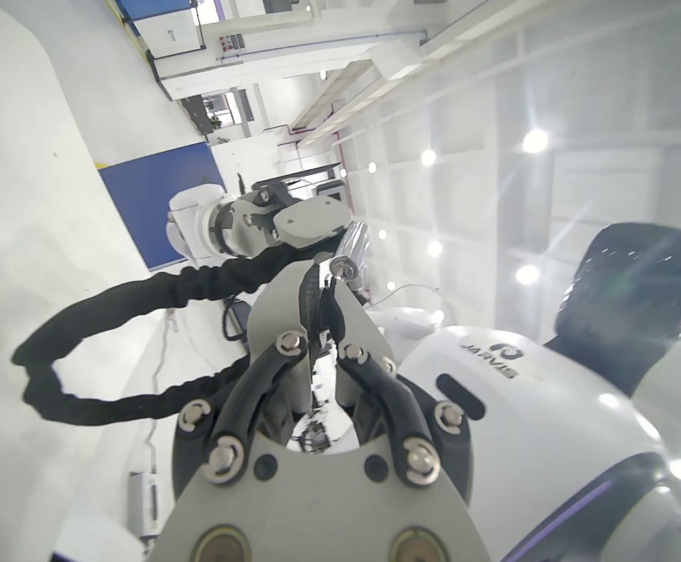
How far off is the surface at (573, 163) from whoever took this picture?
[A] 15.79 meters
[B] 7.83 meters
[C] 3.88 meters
C
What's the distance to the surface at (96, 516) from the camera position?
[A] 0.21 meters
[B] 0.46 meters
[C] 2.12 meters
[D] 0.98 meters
B
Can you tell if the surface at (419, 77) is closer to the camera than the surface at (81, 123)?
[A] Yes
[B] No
B
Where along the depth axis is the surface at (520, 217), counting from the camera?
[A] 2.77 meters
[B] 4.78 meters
B
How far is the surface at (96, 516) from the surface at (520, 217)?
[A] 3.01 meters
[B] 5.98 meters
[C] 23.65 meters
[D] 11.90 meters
B
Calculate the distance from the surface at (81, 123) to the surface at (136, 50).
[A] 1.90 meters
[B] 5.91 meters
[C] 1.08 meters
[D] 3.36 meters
D
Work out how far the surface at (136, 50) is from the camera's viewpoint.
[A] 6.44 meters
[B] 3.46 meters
B
